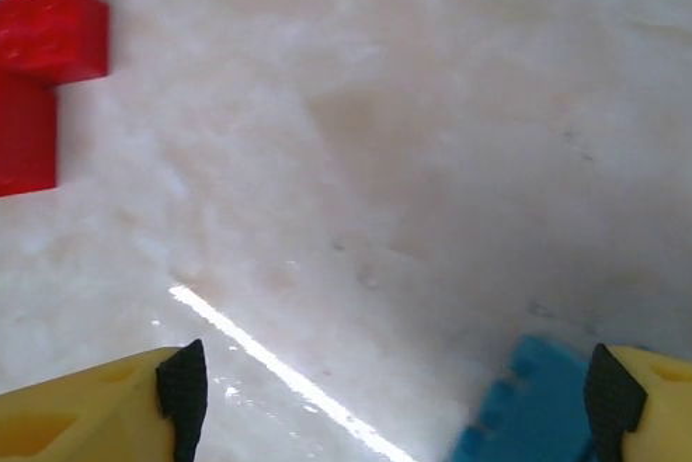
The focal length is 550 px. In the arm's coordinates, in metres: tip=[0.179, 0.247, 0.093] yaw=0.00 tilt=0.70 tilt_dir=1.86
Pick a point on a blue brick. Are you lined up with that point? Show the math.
Blue brick: at (531, 420)
Where the gripper would land, going straight down: (453, 333)
Offset right in the picture ≈ 0.023 m
Offset up in the picture ≈ -0.020 m
Picture right, in the arm's axes = (cos(yaw), sin(yaw)) = (cos(0.00), sin(0.00)) = (1.000, 0.000)
Picture up, in the arm's axes = (-sin(yaw), cos(yaw)) = (0.000, 1.000)
Move = offset right · picture right + offset up · picture up = 0.023 · (1.000, 0.000) + (-0.020) · (0.000, 1.000) = (0.023, -0.020) m
New position = tip + move = (0.179, 0.247) + (0.023, -0.020) = (0.202, 0.227) m
Length of the move = √(0.023² + (-0.020)²) = 0.030 m
Lined up (within 0.02 m)? 0.030 ≥ 0.02, so no
